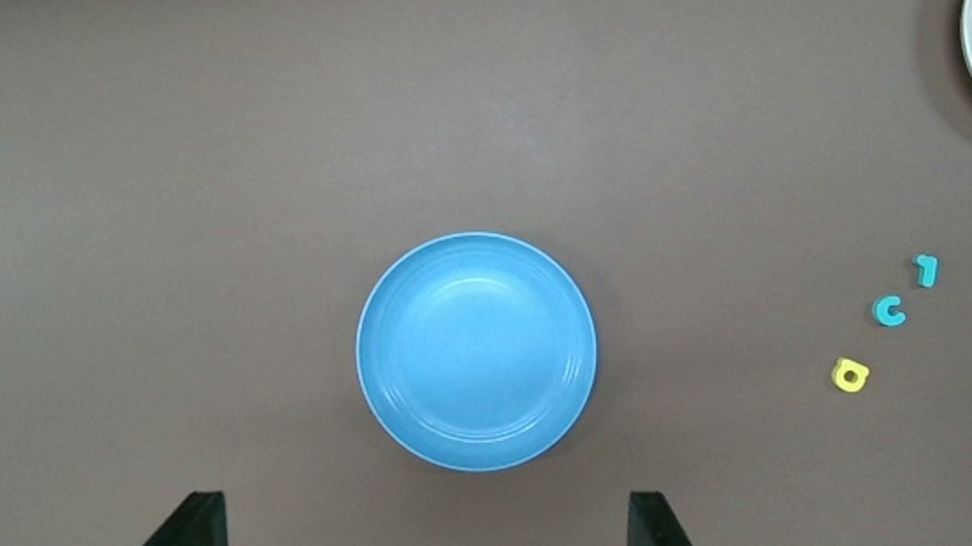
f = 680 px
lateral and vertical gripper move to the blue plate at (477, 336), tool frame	1.3 cm right, 4.8 cm down
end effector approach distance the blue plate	40.8 cm
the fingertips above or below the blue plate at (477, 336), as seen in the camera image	below
